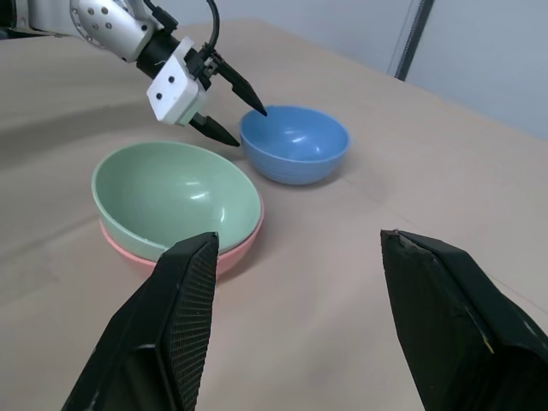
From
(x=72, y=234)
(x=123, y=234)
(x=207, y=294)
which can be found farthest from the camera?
(x=72, y=234)

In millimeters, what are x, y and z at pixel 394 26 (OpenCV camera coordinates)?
(333, -472, 884)

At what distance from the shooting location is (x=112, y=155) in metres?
0.27

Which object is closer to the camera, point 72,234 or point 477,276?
point 477,276

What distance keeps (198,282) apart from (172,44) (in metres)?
0.33

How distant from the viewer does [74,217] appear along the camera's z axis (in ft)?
1.07

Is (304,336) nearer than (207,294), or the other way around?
(207,294)

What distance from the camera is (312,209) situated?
37.3 centimetres

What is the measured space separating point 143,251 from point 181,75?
0.16 m

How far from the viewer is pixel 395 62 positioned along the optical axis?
907mm

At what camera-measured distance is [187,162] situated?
0.32m

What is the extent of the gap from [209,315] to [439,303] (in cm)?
5.6

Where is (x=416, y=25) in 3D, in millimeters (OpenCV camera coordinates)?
(382, -464, 861)

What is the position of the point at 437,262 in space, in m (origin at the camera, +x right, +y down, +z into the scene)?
(0.036, 0.012, 0.071)

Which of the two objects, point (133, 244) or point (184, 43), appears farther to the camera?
point (184, 43)

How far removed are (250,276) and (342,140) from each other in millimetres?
201

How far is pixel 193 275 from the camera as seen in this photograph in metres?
0.07

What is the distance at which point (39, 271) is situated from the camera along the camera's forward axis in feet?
0.92

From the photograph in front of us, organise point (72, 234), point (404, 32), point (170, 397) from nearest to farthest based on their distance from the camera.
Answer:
point (170, 397), point (72, 234), point (404, 32)

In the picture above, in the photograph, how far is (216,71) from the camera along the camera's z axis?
338 mm

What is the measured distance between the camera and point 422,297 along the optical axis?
0.238ft

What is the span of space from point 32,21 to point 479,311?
41.4 centimetres
